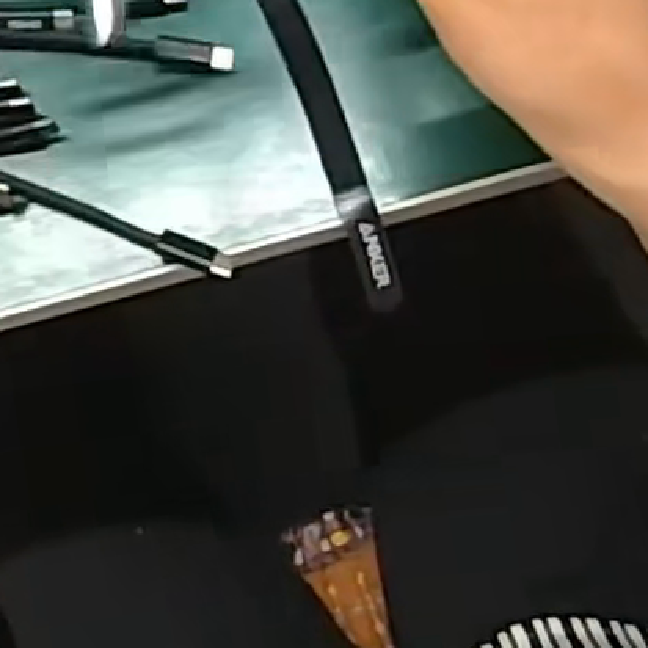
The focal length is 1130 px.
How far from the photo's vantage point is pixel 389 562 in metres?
0.61

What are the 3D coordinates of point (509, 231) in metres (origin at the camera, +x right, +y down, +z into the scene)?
(0.097, -0.048, 0.603)

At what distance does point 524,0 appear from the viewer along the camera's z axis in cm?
28.1

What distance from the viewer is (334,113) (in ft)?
1.23

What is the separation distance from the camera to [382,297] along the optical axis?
0.38 m

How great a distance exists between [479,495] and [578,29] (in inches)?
14.53

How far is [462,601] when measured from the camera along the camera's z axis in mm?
597

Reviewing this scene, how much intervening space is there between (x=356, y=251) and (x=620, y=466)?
0.27 meters

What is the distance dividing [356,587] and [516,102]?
0.41m

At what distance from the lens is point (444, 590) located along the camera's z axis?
1.969ft

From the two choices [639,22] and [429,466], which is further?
[429,466]

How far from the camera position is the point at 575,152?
1.005 ft

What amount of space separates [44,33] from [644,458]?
0.35 m

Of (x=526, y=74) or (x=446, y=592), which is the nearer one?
(x=526, y=74)

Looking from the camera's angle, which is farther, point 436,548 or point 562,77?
point 436,548

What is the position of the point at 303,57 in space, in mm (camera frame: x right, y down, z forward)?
(-7, -88, 380)

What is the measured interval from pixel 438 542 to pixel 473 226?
0.17 m

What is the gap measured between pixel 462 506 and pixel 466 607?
2.13 inches

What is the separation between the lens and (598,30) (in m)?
0.28

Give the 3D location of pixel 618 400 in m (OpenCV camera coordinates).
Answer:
(0.147, 0.039, 0.571)

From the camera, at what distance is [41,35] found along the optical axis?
14.98 inches
